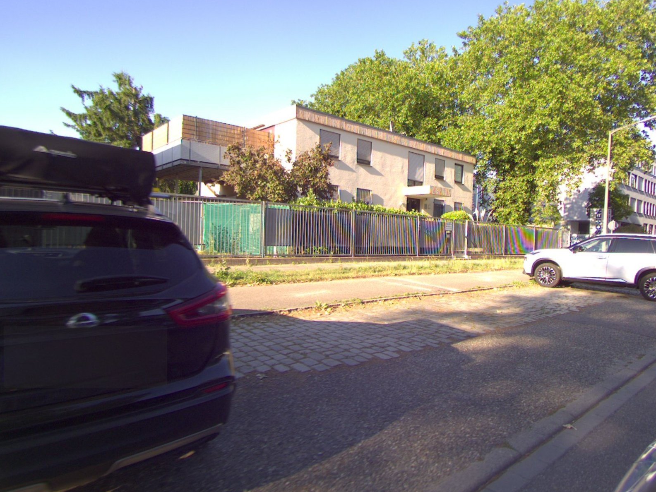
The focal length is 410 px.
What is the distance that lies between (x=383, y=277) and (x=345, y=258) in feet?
15.7

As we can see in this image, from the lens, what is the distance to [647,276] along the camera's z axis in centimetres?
1079

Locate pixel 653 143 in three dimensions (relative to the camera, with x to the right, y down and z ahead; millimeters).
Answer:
(22746, -6896, 28388)

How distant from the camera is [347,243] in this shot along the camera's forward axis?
1657cm

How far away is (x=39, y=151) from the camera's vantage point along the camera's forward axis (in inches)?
92.0

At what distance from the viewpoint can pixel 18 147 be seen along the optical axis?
227 cm

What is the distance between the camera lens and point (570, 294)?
10.6 m

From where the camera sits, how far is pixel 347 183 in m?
22.9

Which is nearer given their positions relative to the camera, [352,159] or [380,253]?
[380,253]

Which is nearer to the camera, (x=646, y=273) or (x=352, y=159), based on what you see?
(x=646, y=273)

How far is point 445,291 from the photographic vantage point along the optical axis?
9.79m

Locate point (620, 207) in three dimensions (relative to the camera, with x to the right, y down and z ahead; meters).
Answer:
(27.88, -3.48, 38.83)

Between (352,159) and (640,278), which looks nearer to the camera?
(640,278)

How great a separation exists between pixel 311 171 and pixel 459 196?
54.9 ft

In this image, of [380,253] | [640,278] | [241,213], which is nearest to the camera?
[640,278]

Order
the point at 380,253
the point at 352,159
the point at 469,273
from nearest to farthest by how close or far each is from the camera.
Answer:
1. the point at 469,273
2. the point at 380,253
3. the point at 352,159

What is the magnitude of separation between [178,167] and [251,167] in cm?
532

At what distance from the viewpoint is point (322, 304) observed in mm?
7422

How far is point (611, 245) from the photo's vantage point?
11.4 meters

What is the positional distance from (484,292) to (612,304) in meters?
2.73

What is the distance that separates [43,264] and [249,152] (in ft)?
49.7

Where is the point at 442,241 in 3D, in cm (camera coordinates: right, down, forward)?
(576, -23, 2059)

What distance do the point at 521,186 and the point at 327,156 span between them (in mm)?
19137
